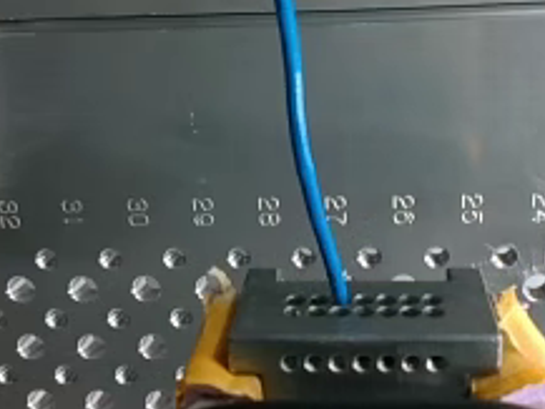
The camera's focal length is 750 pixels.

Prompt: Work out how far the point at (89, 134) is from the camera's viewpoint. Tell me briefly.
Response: Somewhere near 229 millimetres.

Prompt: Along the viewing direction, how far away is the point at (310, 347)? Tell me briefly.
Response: Roughly 116 millimetres.

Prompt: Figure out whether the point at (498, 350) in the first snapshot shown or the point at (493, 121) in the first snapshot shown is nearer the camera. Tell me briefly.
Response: The point at (498, 350) in the first snapshot shown is closer.

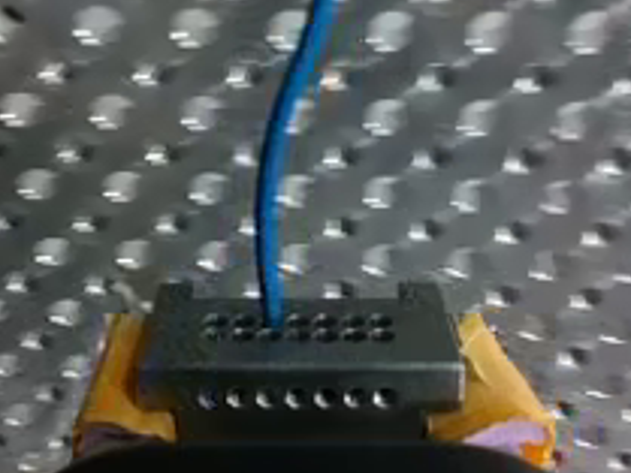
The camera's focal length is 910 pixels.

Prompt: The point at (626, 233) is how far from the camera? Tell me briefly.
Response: It's roughly 214 millimetres from the lens.

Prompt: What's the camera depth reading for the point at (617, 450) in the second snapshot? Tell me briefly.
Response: The depth is 260 millimetres.

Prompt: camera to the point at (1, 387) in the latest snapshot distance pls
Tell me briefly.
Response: About 251 millimetres from the camera.

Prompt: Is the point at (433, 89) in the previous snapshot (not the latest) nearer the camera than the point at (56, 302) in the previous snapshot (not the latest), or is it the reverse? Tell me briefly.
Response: The point at (433, 89) in the previous snapshot (not the latest) is closer.

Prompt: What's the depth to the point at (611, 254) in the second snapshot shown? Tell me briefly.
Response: Close to 218 millimetres.

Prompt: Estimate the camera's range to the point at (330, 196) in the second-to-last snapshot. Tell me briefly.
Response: Depth: 222 millimetres.

